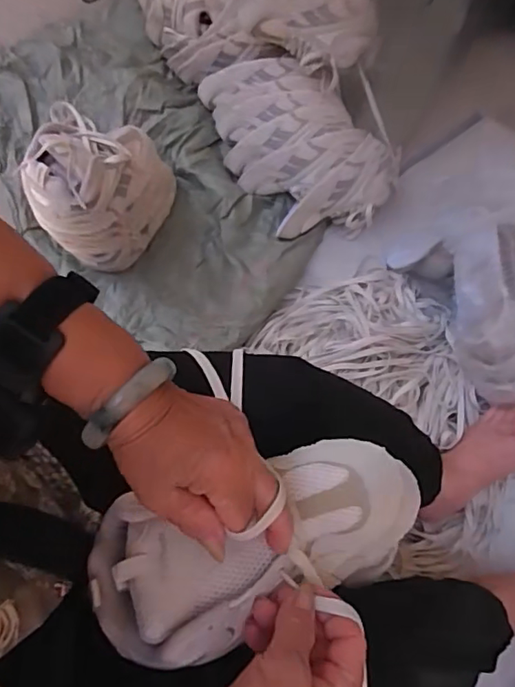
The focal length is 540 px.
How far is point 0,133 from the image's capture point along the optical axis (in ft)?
3.245

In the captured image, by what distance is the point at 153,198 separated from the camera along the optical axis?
2.894 feet

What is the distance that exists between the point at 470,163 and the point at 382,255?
0.188 m

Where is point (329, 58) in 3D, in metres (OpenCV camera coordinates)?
(0.109, -0.433, 0.822)

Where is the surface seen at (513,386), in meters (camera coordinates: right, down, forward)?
(0.311, 0.052, 0.658)

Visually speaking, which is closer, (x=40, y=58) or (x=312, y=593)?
(x=312, y=593)

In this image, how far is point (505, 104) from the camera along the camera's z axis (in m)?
1.018

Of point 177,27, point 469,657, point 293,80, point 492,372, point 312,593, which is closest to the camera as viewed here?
point 312,593

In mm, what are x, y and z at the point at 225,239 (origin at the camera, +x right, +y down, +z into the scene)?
(-52, -170, 881)

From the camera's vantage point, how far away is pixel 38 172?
0.684 metres

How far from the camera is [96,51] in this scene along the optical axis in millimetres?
1026

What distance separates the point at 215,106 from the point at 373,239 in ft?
1.170

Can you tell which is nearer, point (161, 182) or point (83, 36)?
point (161, 182)

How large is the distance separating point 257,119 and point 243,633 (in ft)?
2.506

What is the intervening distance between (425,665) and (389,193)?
650mm

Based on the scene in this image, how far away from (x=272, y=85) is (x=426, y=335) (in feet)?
1.509

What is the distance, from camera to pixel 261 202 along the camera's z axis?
0.905 meters

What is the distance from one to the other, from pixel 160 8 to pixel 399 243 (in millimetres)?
598

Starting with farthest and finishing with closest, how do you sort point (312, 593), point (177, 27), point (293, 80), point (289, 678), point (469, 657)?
1. point (177, 27)
2. point (293, 80)
3. point (469, 657)
4. point (312, 593)
5. point (289, 678)

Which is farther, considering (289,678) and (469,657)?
(469,657)

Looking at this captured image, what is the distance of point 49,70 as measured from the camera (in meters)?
0.976

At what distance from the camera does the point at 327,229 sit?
2.962ft

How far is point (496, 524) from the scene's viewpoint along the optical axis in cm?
72.2
